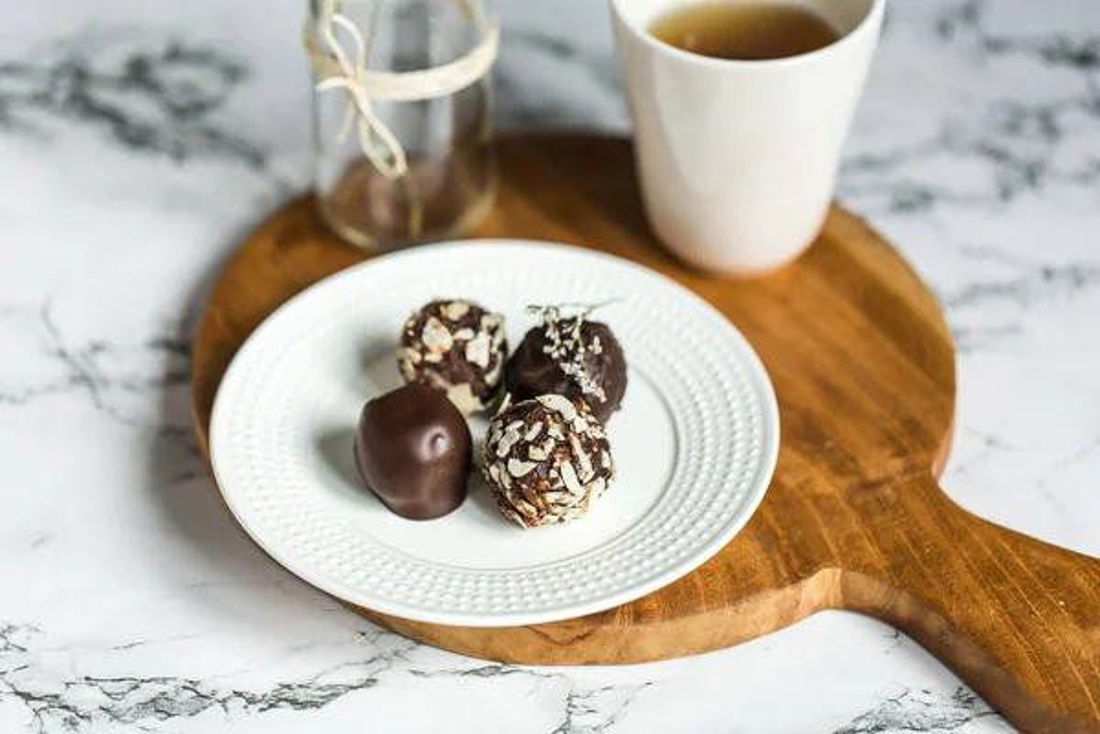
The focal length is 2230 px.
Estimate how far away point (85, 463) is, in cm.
67.7
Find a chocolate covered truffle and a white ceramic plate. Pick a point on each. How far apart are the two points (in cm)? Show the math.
Chocolate covered truffle: pixel (547, 461), depth ≈ 61.0 cm
White ceramic plate: pixel (475, 549), depth ≈ 62.2 cm
Gap in the image plane ≈ 3.2 cm
Depth gap = 62.2 - 61.0 = 1.2 cm
Straight-line distance = √(gap in the image plane² + depth gap²) = √(3.2² + 1.2²) = 3.4 cm
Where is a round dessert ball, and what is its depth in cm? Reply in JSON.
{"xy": [415, 452], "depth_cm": 61.7}
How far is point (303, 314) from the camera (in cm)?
68.8
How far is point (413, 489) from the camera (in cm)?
62.0
